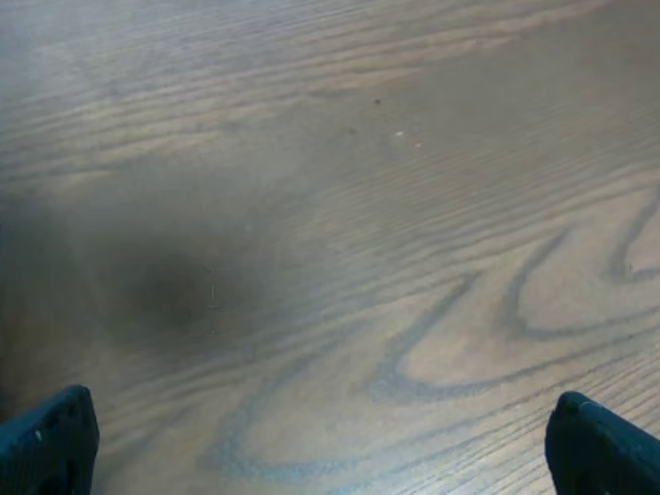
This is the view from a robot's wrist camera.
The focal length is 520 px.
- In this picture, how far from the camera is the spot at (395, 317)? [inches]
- 14.0 inches.
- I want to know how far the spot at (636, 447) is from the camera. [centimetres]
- 7.2 centimetres.
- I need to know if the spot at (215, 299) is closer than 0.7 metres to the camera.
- Yes.
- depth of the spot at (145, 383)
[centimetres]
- 31.9 centimetres.
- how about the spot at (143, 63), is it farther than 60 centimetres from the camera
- No.
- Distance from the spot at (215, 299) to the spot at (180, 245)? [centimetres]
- 4.7 centimetres.
